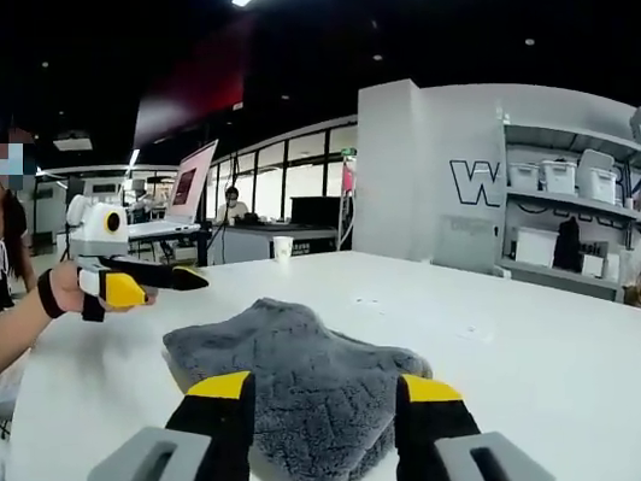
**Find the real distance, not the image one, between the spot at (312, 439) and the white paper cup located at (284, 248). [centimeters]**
75.6 cm

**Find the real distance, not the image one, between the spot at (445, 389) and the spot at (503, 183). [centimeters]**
200.1 cm

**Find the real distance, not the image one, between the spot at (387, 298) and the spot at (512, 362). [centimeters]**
30.9 cm

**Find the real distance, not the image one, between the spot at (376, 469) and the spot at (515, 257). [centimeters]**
218.3 cm

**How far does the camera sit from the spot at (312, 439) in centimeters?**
11.2 cm

